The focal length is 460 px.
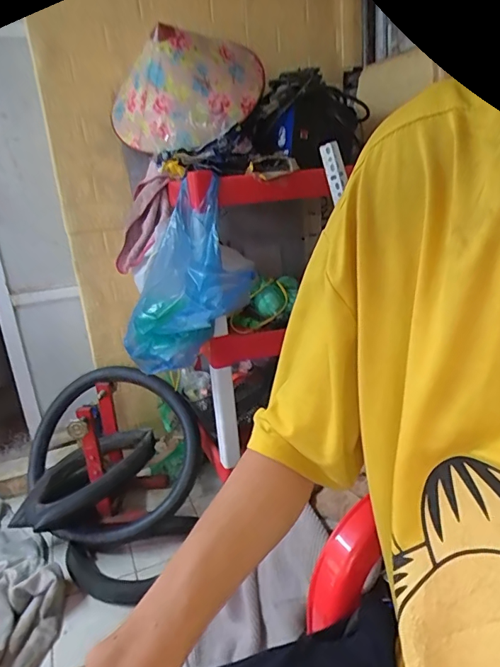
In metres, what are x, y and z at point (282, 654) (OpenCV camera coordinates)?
(0.031, 0.308, 0.441)

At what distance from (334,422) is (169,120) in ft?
2.951

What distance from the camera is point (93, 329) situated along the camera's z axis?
1.451 m

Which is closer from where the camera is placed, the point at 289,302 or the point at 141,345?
the point at 141,345

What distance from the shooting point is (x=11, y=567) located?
1.178 m

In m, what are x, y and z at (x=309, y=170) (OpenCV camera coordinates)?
(0.133, -0.362, 1.022)

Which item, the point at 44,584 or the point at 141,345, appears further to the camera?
the point at 44,584

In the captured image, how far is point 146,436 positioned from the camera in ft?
4.588

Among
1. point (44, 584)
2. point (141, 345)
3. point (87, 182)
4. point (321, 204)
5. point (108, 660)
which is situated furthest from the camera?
point (321, 204)

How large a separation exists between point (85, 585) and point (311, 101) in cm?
132.4

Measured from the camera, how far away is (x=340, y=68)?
152.3 cm

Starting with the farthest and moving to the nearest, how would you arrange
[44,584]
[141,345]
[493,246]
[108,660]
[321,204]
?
1. [321,204]
2. [44,584]
3. [141,345]
4. [108,660]
5. [493,246]

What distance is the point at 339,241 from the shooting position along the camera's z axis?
304 mm

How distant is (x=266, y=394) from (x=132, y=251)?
23.18 inches

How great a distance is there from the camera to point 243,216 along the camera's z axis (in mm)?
1603

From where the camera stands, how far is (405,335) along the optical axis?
29.2 centimetres

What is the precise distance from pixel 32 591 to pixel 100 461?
13.45 inches

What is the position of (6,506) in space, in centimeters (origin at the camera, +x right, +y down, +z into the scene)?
(-79.9, 56.7, 150.7)

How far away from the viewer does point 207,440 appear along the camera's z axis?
4.497ft

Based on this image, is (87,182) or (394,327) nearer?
(394,327)

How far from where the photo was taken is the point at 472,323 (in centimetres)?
23.6

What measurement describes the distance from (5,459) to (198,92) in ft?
4.711

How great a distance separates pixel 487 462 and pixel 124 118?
117.8 cm
